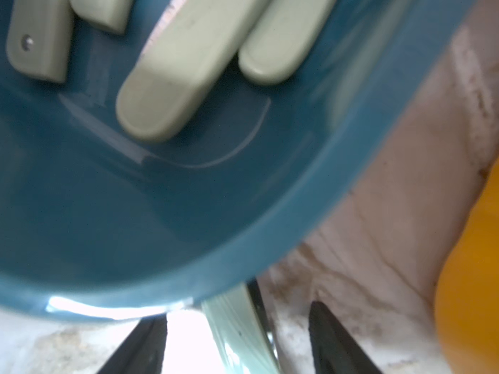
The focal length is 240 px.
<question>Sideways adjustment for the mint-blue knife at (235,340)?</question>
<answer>Left by 0.2 centimetres.</answer>
